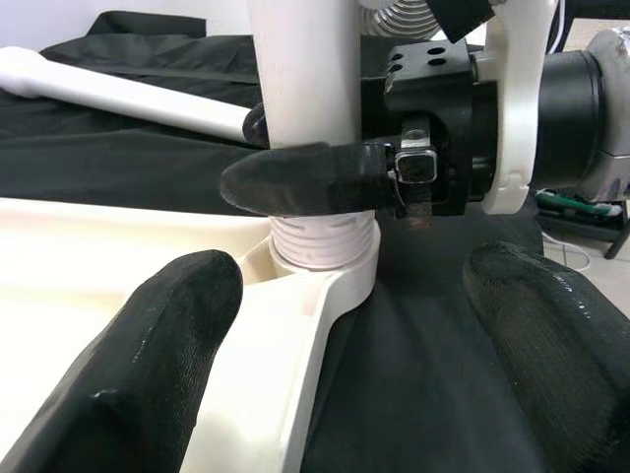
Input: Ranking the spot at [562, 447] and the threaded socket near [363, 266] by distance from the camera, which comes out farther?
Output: the threaded socket near [363, 266]
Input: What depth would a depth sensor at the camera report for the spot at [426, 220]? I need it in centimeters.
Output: approx. 13.5 centimetres
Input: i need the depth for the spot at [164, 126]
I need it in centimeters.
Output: approx. 30.4 centimetres
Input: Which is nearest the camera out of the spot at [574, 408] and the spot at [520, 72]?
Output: the spot at [574, 408]
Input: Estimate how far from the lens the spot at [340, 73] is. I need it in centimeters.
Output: approx. 13.5 centimetres
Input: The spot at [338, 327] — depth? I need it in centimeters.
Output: approx. 18.9 centimetres
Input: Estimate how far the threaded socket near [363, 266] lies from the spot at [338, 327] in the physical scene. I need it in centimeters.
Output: approx. 3.2 centimetres
